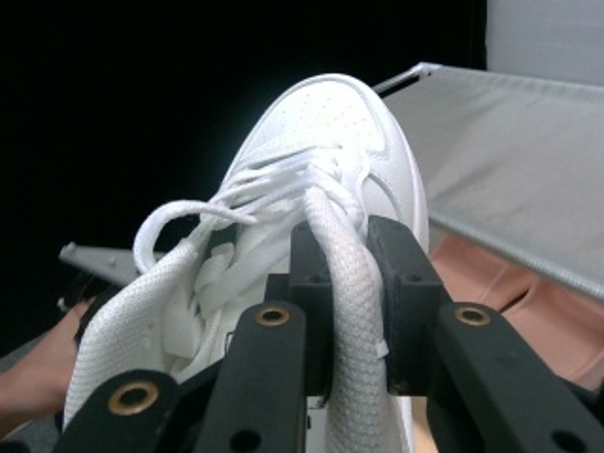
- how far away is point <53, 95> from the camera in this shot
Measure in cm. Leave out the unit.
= 95.5
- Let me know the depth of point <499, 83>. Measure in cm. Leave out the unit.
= 45.0
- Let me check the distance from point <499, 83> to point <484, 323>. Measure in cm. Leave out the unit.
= 46.0
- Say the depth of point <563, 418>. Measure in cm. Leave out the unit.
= 4.9
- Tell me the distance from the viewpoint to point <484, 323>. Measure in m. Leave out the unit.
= 0.069
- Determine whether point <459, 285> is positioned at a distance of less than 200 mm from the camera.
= nope
